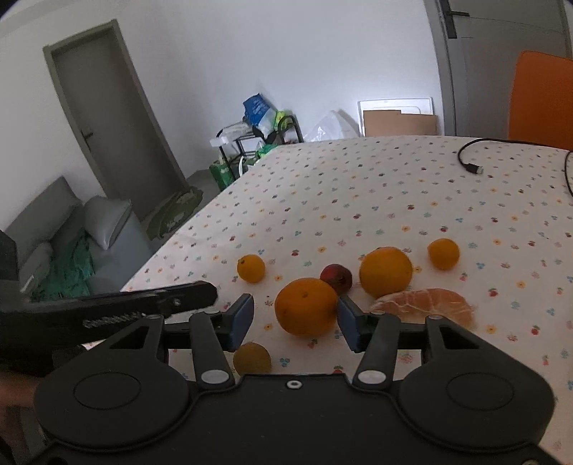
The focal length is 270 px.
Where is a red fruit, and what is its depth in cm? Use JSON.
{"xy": [336, 277], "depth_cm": 19.3}
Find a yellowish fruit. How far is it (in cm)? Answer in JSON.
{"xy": [251, 358], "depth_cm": 15.8}
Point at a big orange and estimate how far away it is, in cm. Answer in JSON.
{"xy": [306, 307], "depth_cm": 16.5}
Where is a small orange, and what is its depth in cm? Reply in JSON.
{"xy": [250, 268], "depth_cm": 23.2}
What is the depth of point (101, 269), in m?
1.178
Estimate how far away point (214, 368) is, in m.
0.060
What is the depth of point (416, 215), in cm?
24.4
